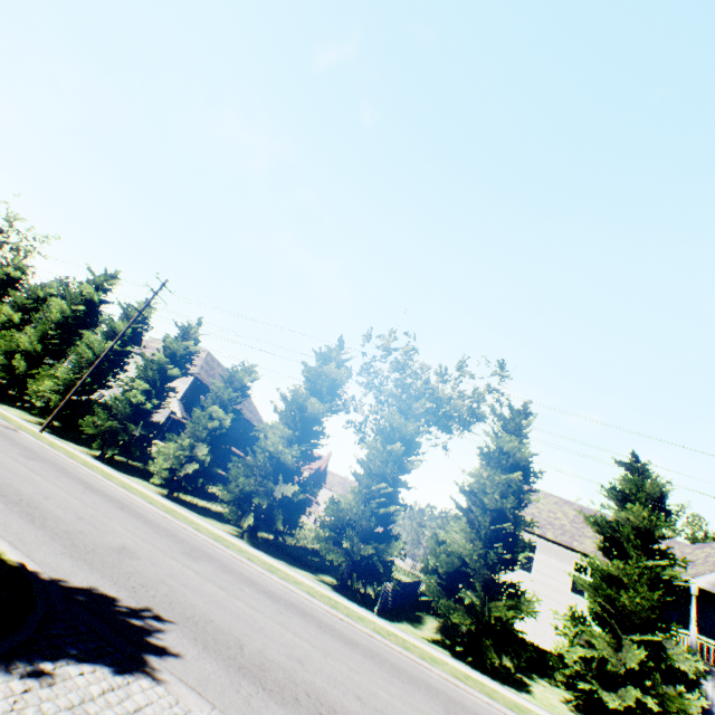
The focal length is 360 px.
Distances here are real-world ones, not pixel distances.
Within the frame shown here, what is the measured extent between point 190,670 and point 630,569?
16119 millimetres

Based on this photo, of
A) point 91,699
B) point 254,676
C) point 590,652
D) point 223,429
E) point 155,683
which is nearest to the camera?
point 91,699

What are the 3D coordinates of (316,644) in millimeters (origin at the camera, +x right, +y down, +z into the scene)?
(-958, 6732, 8398)

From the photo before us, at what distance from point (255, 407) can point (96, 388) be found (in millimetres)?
24158

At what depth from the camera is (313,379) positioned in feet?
69.1

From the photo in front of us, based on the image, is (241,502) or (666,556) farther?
(241,502)

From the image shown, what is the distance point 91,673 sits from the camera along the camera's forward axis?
3.98m

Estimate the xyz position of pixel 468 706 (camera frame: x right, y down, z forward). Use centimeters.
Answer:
(287, 902, 923)

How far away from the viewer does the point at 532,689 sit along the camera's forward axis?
13.8 metres

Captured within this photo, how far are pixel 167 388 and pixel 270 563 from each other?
14193 mm

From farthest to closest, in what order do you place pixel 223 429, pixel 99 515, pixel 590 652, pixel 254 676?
1. pixel 223 429
2. pixel 590 652
3. pixel 99 515
4. pixel 254 676

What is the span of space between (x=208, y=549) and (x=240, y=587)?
3344 mm

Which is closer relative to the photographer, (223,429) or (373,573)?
(373,573)

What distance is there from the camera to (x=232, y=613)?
775 centimetres

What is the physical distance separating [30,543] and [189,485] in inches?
543

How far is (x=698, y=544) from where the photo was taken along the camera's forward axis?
25.8 m

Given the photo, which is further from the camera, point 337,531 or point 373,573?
point 337,531

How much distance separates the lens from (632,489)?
1584cm

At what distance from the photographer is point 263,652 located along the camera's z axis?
658 centimetres

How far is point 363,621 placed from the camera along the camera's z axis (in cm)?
1242

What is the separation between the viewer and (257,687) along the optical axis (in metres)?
5.33

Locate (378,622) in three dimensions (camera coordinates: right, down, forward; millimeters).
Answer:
(773, 9921, 13367)

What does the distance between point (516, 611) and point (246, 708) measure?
1370 cm
